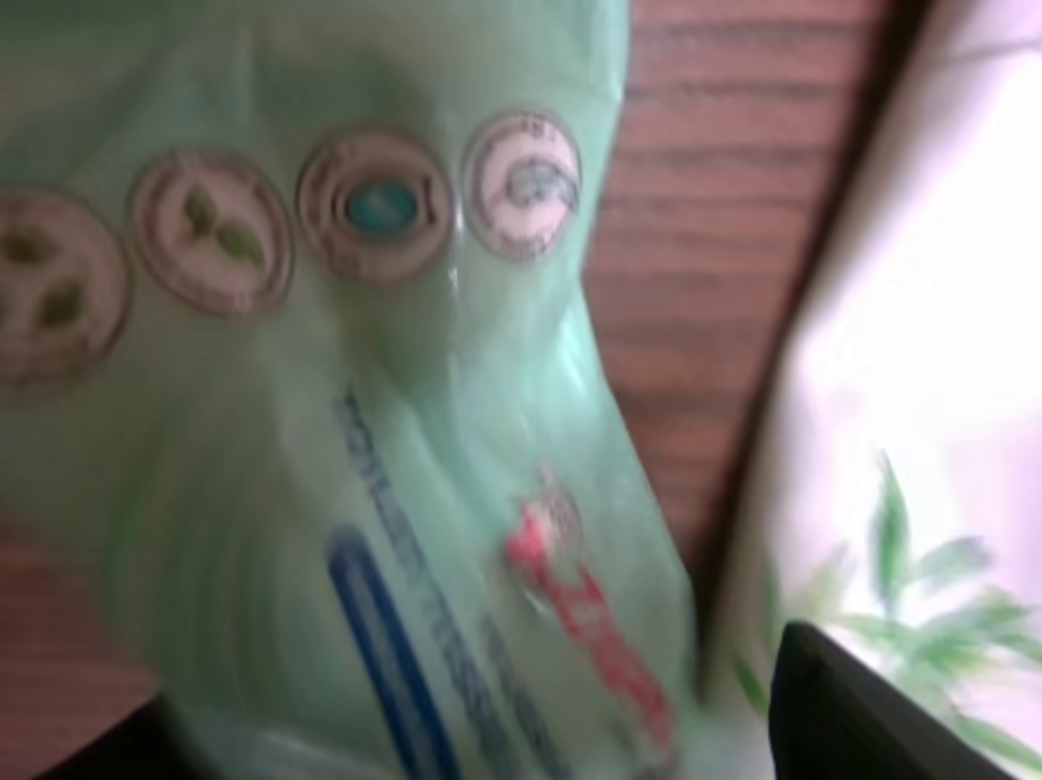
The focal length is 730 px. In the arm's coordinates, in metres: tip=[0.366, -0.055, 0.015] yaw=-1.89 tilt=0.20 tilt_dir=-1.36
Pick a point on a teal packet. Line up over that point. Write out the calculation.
Teal packet: at (196, 225)
Where the gripper would land: (513, 663)
Gap right in the image ≈ -0.035 m
Gap up in the image ≈ 0.055 m
Image right, in the arm's axes = (cos(yaw), sin(yaw)) = (cos(-1.89), sin(-1.89)) = (-0.314, -0.949)
Image up, in the arm's axes = (-sin(yaw), cos(yaw)) = (0.949, -0.314)
Move = gap right · image right + gap up · image up = -0.035 · (-0.314, -0.949) + 0.055 · (0.949, -0.314) = (0.063, 0.016) m
New position = tip + move = (0.366, -0.055) + (0.063, 0.016) = (0.429, -0.039) m
Distance to move = √(0.063² + 0.016²) = 0.065 m
Lined up before the move (within 0.02 m)? 0.065 ≥ 0.02, so no
